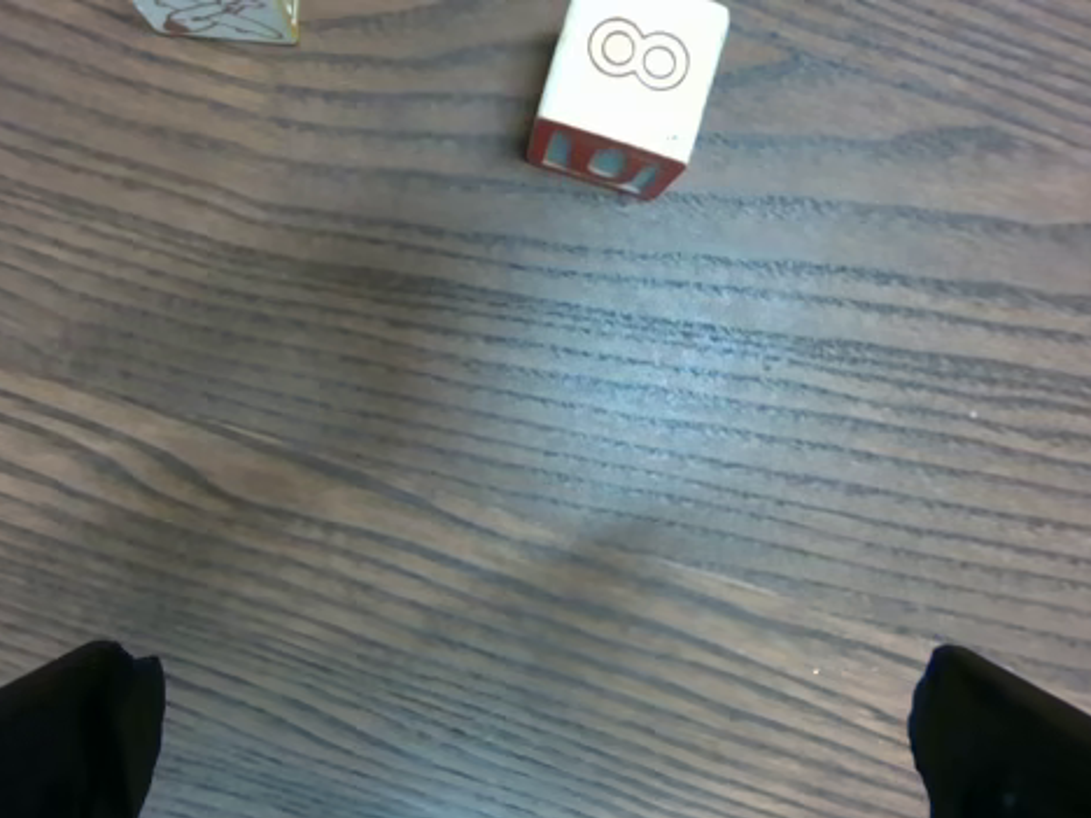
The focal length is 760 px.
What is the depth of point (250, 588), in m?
0.170
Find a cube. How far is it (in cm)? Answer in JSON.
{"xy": [637, 54], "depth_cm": 13.9}
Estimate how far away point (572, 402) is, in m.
0.172
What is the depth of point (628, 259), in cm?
17.2
